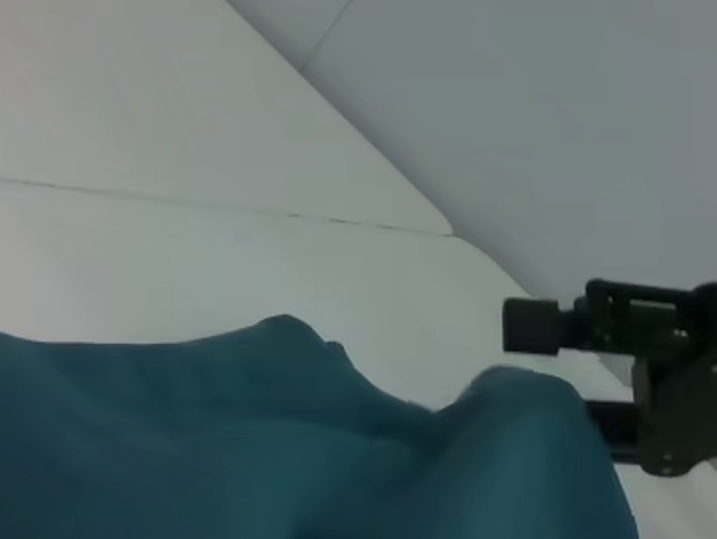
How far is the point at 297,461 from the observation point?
0.374 metres

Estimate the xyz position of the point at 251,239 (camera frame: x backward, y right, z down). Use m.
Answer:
(-0.572, -0.052, -0.015)

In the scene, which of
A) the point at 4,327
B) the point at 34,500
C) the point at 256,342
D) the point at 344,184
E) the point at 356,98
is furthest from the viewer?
the point at 356,98

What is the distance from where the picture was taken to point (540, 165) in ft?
2.731

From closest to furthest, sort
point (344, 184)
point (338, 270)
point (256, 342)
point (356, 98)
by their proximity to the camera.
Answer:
point (256, 342) → point (338, 270) → point (344, 184) → point (356, 98)

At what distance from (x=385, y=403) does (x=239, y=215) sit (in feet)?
0.534

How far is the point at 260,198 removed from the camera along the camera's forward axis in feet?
2.057

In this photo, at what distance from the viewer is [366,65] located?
90.1 cm

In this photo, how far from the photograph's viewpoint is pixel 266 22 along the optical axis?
943 mm

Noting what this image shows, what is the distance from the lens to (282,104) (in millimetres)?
809

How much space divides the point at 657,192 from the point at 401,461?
43.8cm

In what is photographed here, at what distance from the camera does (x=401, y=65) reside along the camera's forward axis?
886 mm

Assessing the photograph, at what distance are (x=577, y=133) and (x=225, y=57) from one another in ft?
0.810

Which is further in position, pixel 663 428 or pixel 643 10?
pixel 643 10

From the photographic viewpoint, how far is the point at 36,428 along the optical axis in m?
0.292

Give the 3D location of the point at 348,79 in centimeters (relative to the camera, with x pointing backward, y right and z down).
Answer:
(-90.8, -0.7, -14.6)

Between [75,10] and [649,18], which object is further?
[649,18]

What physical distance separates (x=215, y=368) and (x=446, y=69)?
502 mm

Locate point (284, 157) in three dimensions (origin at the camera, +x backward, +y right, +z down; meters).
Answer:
(-0.713, -0.045, -0.068)

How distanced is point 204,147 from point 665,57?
0.332 meters

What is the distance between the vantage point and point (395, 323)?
1.981 feet

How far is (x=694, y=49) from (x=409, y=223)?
8.57 inches

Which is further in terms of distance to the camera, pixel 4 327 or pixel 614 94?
pixel 614 94
